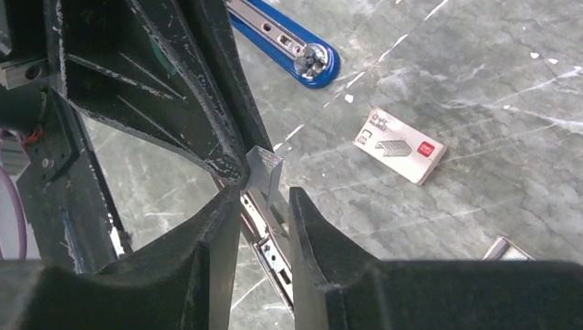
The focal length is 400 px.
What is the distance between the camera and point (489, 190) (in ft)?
0.835

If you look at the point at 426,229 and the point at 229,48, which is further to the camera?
the point at 426,229

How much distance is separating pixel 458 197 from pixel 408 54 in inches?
4.17

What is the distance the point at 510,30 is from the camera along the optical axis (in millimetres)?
258

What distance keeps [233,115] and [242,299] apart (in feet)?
0.721

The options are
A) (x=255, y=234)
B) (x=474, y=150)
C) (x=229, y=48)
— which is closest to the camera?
(x=229, y=48)

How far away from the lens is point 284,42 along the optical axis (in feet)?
1.057

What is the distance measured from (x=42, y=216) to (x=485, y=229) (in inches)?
18.09

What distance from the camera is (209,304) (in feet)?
0.292

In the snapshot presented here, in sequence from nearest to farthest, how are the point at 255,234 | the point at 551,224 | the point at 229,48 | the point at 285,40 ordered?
the point at 229,48
the point at 551,224
the point at 255,234
the point at 285,40

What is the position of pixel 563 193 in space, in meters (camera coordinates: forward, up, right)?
(0.236, -0.016, 0.157)

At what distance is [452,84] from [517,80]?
0.126 feet

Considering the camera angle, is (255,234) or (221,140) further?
(255,234)

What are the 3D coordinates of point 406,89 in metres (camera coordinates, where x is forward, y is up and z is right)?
(0.285, 0.054, 0.081)

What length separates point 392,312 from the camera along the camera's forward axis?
3.2cm

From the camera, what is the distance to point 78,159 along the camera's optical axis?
0.445 m

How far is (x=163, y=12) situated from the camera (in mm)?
126

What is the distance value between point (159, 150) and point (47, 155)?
0.568 feet

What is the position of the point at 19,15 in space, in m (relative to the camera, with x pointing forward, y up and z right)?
(0.135, 0.053, -0.096)

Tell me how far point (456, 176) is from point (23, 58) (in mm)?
244

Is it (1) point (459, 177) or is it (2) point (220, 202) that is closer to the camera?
(2) point (220, 202)

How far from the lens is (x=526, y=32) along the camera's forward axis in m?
0.253

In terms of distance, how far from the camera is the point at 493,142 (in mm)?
256
